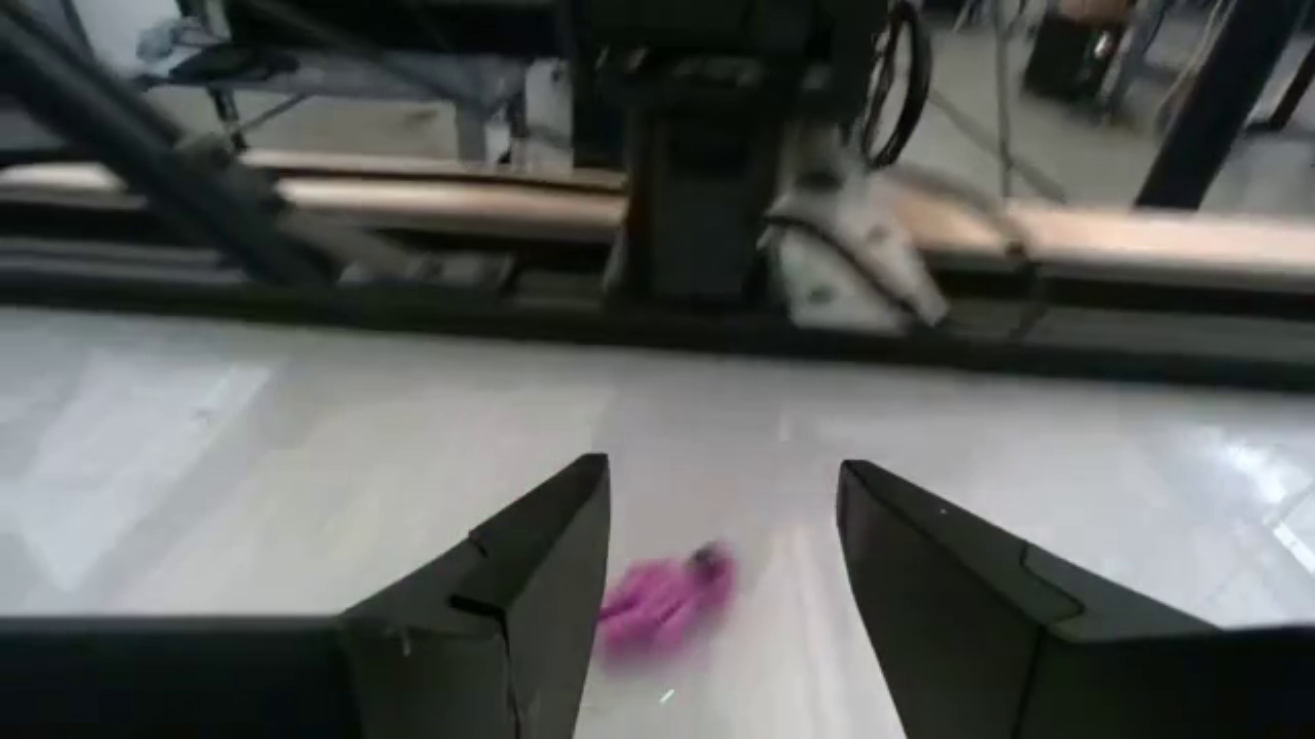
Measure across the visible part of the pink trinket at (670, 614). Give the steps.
Real span ~ 2.3 cm
Edges: (656, 560), (679, 649)
Apparent span = sqrt((679 - 656)**2 + (649 - 560)**2) = 92 px
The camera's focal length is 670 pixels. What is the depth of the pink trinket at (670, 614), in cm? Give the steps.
Distance from the camera = focal length * real span / apparent span = 670 * 2.3 / 92 = 16.7 cm
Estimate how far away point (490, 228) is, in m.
0.283
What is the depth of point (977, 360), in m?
0.245
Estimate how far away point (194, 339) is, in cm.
23.4
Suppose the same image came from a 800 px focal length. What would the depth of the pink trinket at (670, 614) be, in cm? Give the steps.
Distance from the camera = focal length * real span / apparent span = 800 * 2.3 / 92 = 20.0 cm
